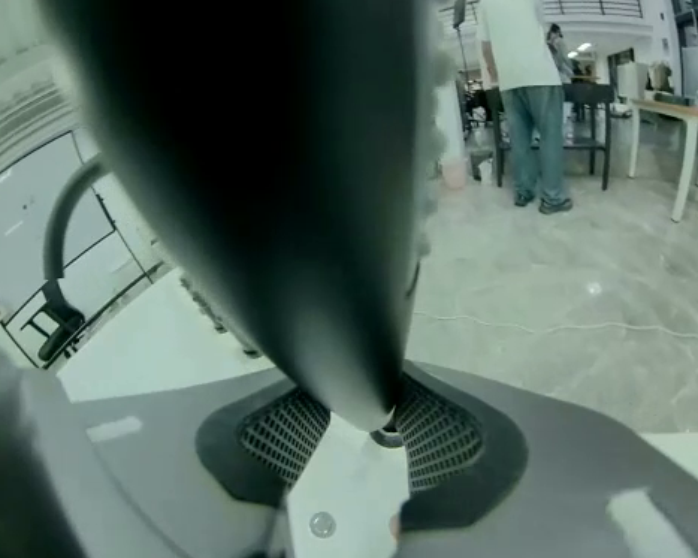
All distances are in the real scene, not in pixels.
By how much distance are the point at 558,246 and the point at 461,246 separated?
565 millimetres

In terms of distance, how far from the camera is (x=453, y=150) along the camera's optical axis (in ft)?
6.22

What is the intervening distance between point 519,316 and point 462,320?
236mm

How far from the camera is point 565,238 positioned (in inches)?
37.51

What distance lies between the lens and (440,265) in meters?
1.19

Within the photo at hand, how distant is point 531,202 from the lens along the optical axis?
4.406 feet

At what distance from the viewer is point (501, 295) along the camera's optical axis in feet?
2.89

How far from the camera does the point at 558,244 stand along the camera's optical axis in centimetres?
94.7

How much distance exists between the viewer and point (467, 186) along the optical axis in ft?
6.33

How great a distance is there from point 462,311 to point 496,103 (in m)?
1.73

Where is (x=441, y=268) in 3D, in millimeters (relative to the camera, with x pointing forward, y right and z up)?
(1162, 502, 51)

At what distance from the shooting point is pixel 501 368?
66.2 centimetres

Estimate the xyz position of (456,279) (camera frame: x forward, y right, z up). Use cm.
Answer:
(106.5, 54.1, -0.7)

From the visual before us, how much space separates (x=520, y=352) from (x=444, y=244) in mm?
813

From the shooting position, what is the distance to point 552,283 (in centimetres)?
80.1

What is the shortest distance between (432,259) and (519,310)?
56.7 cm

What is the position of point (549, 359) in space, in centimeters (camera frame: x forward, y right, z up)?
(59.8, 67.7, -29.9)
